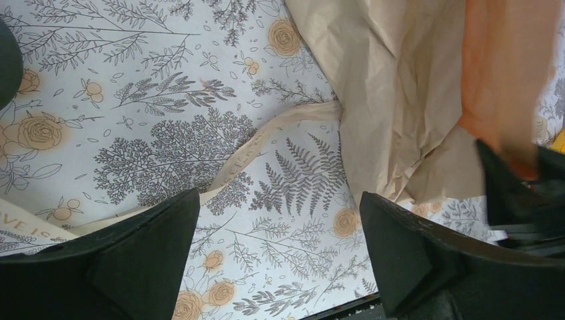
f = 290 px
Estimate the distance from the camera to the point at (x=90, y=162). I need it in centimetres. 23.9 centimetres.
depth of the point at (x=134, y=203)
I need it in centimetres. 25.7 centimetres.
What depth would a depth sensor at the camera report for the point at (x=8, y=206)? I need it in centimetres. 21.6 centimetres.
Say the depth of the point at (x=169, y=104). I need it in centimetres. 26.3 centimetres.
